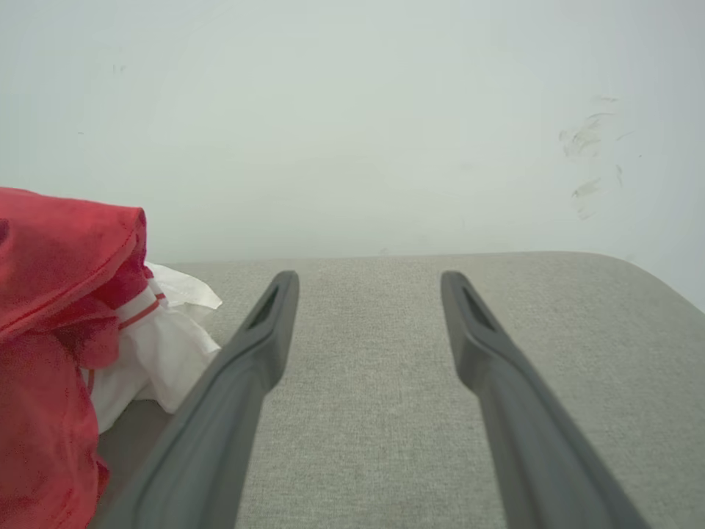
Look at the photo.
How far does the surface at (x=565, y=211) lie from the point of view of this shot? [m]
0.614 metres

the surface at (x=679, y=270) or the surface at (x=511, y=279) nearer to camera
the surface at (x=511, y=279)

I'd like the distance from the camera to the surface at (x=275, y=199). [m]
0.638 metres

Say the depth of the surface at (x=601, y=120). [m]
0.541 metres

Is the surface at (x=664, y=258) nearer than 2 metres to the camera or not?
yes

Quick sanity check: the surface at (x=277, y=242) more than 0.36 metres out from the camera?
yes

Compute the norm of the vector from the surface at (x=679, y=270) to the surface at (x=277, y=242). [m]
0.776 metres

